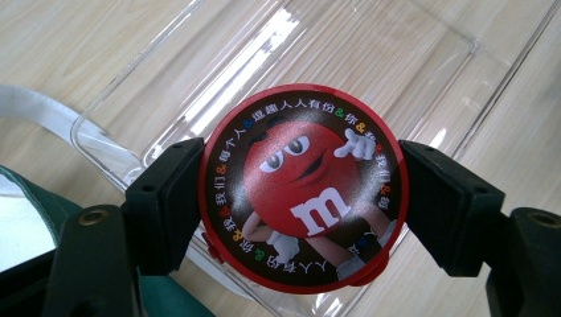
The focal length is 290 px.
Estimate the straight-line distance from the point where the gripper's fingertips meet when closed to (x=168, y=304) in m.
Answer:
0.14

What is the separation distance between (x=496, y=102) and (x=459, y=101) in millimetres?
32

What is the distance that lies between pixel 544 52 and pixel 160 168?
0.32 meters

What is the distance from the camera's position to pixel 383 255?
76 mm

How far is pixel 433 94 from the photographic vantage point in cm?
23.5

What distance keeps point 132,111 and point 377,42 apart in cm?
20.8

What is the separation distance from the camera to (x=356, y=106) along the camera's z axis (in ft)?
0.27

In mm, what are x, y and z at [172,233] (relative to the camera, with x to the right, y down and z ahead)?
(-27, 18, 71)

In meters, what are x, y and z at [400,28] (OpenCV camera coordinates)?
(0.103, -0.112, 0.245)

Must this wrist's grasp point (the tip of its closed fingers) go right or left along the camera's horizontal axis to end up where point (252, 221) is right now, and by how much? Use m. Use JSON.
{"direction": "left", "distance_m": 0.018}

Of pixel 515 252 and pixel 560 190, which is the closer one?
pixel 515 252

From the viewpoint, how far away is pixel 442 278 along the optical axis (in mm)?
210

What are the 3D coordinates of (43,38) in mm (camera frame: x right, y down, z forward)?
(-193, -98, 232)

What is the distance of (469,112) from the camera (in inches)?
9.19

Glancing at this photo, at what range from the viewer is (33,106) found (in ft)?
0.67

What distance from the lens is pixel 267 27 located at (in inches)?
9.47

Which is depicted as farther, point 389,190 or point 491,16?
point 491,16

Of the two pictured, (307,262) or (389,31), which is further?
(389,31)

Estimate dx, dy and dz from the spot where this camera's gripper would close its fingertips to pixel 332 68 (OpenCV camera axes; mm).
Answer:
(33, -77, 125)

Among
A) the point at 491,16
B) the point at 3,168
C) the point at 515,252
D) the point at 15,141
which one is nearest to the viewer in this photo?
the point at 515,252

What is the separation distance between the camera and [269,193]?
0.08 meters

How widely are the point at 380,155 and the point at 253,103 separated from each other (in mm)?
39

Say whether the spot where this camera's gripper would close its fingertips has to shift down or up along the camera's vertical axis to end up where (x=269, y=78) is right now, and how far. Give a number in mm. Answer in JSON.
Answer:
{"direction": "up", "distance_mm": 67}

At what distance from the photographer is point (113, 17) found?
23.7 cm

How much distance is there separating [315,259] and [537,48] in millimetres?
300

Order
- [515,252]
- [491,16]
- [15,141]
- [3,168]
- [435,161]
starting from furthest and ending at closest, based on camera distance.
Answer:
[491,16], [15,141], [3,168], [435,161], [515,252]

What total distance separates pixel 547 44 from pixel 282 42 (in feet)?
0.75
